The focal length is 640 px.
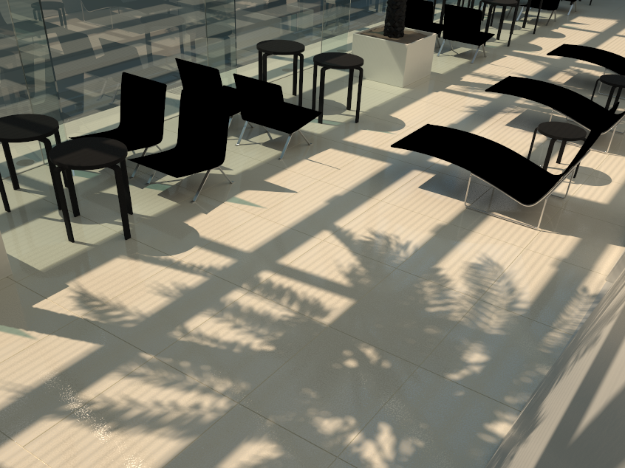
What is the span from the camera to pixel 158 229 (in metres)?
6.44

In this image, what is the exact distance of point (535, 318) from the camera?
538cm

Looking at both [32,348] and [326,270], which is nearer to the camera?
[32,348]

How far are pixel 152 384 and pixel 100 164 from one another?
2.25 meters

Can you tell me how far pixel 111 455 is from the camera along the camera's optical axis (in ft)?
12.7

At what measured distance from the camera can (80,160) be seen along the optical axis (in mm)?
5876

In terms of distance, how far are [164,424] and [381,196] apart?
13.1 ft

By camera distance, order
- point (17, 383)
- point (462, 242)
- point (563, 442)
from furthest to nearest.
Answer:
point (462, 242) → point (17, 383) → point (563, 442)

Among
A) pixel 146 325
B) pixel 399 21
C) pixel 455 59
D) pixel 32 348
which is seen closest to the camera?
pixel 32 348

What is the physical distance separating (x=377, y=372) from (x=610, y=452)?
12.9 feet

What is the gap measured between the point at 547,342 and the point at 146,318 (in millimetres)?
3225

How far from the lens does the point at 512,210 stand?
7.15m

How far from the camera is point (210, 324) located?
5.12 metres

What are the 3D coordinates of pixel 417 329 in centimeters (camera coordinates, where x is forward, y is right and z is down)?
(518, 86, 77)

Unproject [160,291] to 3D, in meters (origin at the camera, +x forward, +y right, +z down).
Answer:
(5.49, -1.30, 0.49)

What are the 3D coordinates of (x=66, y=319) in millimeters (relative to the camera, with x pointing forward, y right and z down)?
(5082, -1956, 682)

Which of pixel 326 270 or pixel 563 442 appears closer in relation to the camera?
pixel 563 442

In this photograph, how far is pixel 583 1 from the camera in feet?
59.3

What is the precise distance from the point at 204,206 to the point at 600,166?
500 centimetres

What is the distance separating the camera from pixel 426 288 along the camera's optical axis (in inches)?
225

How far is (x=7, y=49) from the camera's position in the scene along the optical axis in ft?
22.8

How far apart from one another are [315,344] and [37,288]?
244 centimetres

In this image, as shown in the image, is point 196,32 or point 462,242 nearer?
point 462,242
